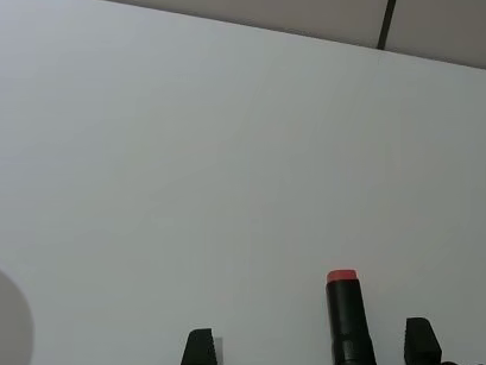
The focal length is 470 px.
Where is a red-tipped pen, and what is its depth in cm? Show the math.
Location: (345, 325)
Edges: (332, 359), (373, 352)
Apparent span = √((373 - 332)² + (359 - 352)²) = 42 px
Physical span ≈ 1.5 cm
Depth = focal length · physical span / apparent span = 470 · 1.5 / 42 = 16.8 cm
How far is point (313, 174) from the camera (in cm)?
24.6
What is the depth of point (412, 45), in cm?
29.0
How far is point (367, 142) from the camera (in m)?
0.258
